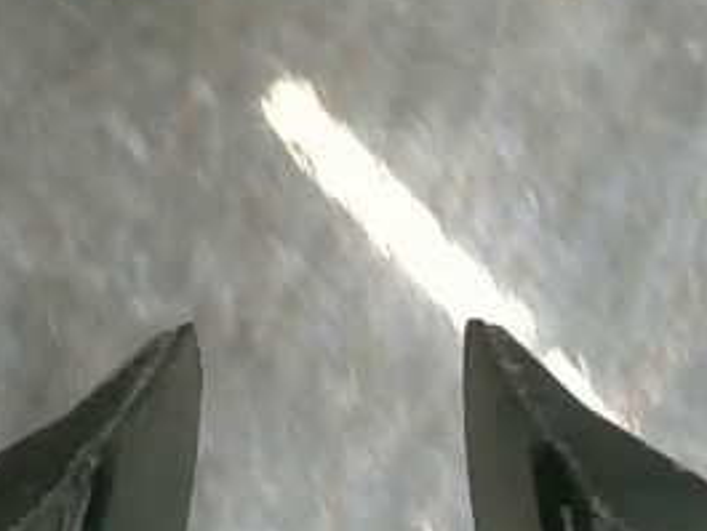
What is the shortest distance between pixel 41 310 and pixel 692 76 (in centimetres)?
15.0

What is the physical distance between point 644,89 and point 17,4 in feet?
0.44

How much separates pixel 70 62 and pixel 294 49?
44mm

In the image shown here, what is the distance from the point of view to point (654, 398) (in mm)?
235

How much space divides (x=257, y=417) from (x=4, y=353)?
50 millimetres

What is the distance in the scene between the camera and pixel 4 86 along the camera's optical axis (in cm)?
19.3

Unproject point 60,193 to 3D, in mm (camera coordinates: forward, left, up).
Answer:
(197, 56, 14)

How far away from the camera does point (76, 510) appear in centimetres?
8.5

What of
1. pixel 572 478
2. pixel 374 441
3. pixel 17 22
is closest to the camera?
pixel 572 478

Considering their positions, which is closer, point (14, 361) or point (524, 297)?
point (14, 361)

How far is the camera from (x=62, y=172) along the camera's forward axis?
0.646ft

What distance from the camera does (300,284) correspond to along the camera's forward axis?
0.691 ft

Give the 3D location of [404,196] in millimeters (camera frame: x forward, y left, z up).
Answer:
(217, -10, 14)

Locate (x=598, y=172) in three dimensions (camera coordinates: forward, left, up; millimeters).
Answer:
(229, -54, 21)

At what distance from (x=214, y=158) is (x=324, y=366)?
0.155ft

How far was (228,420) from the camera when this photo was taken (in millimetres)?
208

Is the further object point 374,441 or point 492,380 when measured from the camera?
point 374,441

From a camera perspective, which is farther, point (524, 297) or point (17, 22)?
point (524, 297)

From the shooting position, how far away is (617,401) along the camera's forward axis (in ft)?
0.76

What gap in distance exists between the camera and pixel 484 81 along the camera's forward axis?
0.22 meters

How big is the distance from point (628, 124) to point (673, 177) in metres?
0.02

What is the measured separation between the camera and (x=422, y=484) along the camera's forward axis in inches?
8.66

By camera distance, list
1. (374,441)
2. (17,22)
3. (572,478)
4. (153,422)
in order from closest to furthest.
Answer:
1. (572,478)
2. (153,422)
3. (17,22)
4. (374,441)
